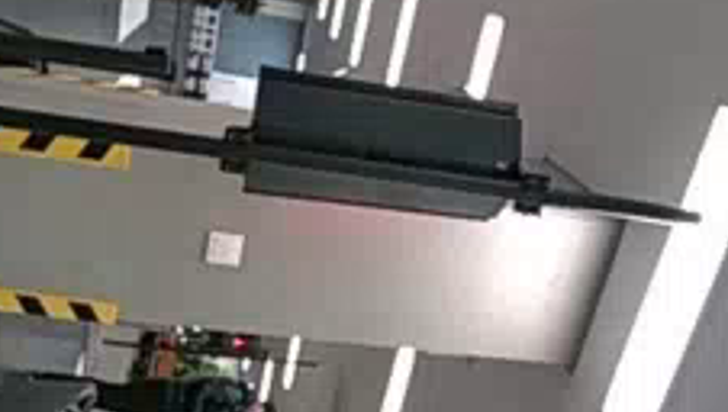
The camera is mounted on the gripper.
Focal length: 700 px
Operator: What is the distance between the camera and the spot at (x=397, y=362), in feet? Digits only.
Robot: 16.4
Operator: Answer this for the image: the spot at (x=423, y=188) closer to the camera than the spot at (x=210, y=162)? Return a boolean.
Robot: True
Operator: Tell me the distance between the camera and the spot at (x=140, y=249). (Unit: feet) Digits only.
Robot: 8.2
